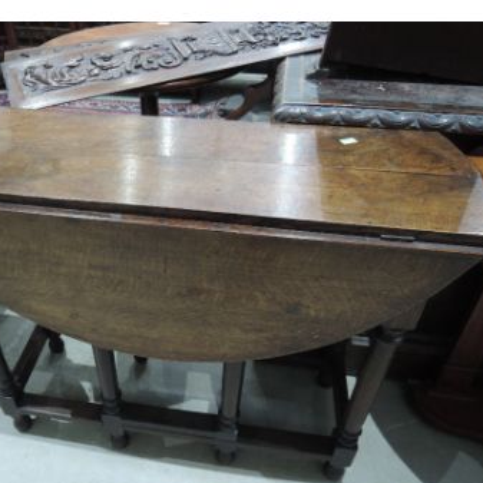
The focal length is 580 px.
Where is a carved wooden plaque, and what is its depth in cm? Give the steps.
Position in the image: (149, 59)
Opposite edges: (6, 82), (327, 27)
Size in the image = sqrt((327 - 6)**2 + (82 - 27)**2) = 326 px
Physical size ~ 81.9 cm
Depth = focal length * physical size / size in the image = 580 * 81.9 / 326 = 145.7 cm
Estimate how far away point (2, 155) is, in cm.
103.5
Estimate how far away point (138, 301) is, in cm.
99.0
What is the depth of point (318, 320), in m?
0.95
